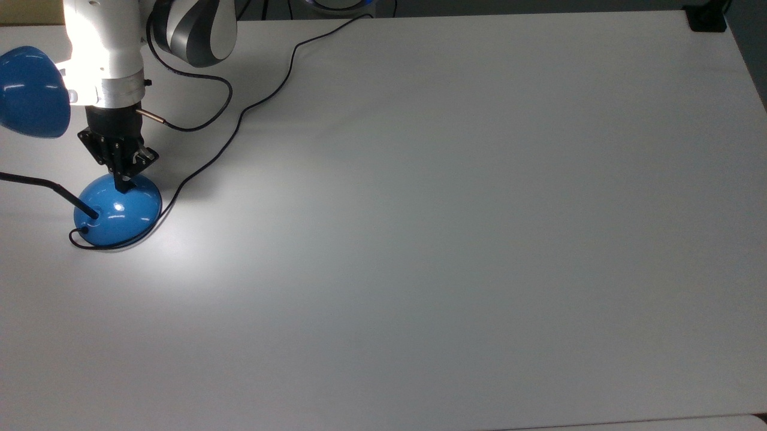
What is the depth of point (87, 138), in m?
0.820
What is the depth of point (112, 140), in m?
0.803
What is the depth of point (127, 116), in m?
0.756
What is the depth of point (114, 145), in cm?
80.7
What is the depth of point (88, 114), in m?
0.749
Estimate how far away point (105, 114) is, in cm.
73.9
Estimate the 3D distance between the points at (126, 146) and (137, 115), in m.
0.058
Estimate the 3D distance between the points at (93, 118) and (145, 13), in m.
0.164
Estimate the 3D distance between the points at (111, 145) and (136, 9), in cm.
22.9
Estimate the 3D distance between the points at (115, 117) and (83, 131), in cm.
11.2
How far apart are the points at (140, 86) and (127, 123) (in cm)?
6.0
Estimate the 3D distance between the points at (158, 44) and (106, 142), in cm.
17.7
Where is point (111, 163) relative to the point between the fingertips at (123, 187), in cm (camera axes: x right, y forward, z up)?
0.4, -4.6, 3.5
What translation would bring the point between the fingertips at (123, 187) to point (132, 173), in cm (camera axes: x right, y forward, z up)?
3.8, -4.7, 1.8
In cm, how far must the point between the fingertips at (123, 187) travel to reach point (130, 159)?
6.5
